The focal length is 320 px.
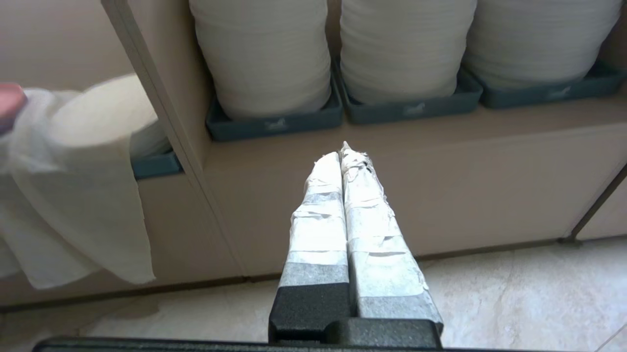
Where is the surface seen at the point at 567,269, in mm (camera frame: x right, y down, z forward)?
(631, 231, 774)

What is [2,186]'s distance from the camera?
52.7 cm

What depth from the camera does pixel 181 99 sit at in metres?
0.486

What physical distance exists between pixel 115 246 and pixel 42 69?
17.94 inches

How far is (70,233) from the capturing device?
22.75 inches

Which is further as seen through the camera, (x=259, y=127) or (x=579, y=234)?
(x=579, y=234)

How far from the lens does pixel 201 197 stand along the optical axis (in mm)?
583

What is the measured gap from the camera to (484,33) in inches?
22.77

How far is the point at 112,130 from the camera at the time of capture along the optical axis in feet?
1.734

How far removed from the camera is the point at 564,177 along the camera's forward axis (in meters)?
0.636

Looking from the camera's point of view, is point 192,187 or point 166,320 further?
point 166,320

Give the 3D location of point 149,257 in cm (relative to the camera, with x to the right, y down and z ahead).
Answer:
(-34.5, 16.9, 65.0)

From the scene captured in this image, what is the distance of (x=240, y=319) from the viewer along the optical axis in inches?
29.71

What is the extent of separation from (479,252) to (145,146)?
2.654 ft

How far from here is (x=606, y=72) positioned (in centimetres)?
59.9

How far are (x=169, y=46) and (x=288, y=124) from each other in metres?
0.230

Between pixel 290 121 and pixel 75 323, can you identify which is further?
pixel 75 323

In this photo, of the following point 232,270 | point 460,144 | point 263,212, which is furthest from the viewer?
point 232,270

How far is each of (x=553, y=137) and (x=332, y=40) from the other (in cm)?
47.0

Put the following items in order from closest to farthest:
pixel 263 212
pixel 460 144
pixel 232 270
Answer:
pixel 460 144, pixel 263 212, pixel 232 270

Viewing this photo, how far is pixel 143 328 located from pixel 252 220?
1.381 ft

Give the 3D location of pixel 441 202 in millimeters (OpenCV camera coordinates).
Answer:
(262, 54, 651)

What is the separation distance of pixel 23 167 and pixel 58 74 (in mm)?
314
